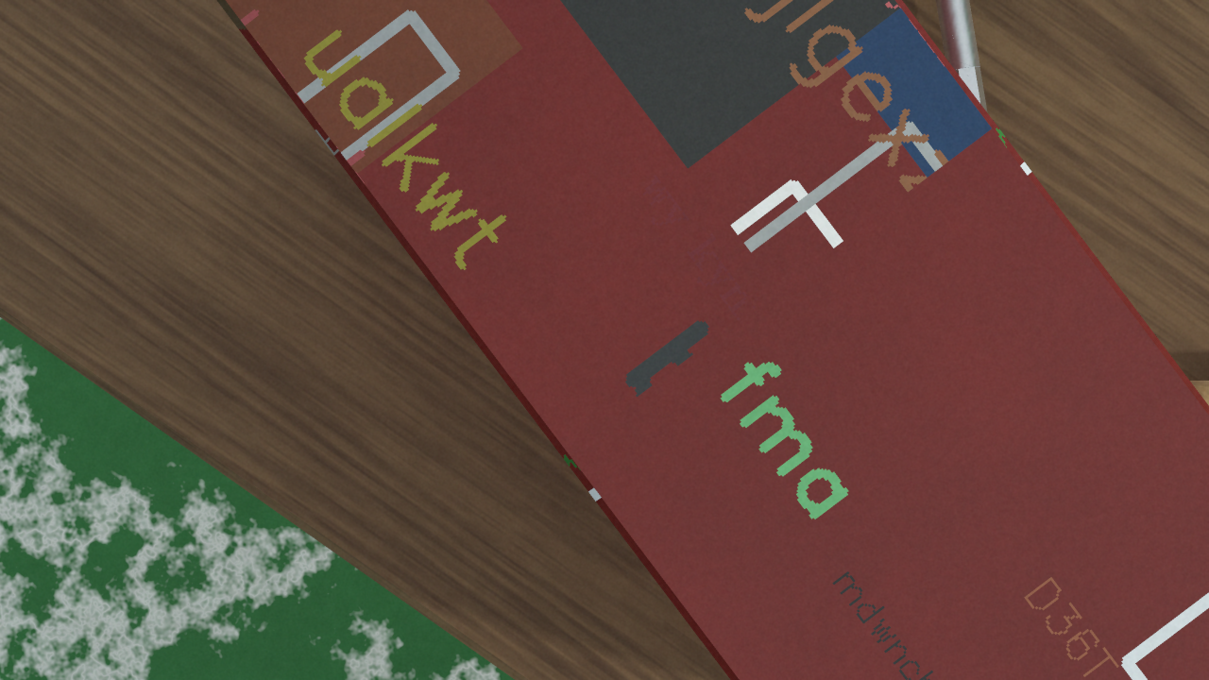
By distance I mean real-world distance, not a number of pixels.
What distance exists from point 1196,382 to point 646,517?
0.222 meters

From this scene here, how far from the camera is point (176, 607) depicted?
3.479 ft

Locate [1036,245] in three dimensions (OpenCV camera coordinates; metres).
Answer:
(0.047, -0.010, 0.221)

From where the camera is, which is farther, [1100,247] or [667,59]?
[1100,247]

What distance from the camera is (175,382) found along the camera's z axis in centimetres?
42.5

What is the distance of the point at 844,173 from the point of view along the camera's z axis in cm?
22.1

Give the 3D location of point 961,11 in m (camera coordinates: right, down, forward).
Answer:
(0.072, -0.066, 0.411)

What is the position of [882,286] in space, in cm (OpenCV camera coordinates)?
(3.0, -0.6, 22.1)

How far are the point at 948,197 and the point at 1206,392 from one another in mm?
204

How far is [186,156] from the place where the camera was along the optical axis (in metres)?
0.425

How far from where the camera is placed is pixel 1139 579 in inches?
8.70

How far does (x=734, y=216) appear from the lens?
221 millimetres

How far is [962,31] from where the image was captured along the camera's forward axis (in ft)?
1.347

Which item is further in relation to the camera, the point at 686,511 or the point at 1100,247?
the point at 1100,247

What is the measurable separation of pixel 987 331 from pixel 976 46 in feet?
0.666

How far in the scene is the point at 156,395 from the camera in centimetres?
42.5

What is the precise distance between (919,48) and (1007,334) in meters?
0.033

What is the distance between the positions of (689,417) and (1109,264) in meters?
0.227

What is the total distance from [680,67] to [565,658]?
227 millimetres

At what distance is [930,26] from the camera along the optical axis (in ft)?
1.395
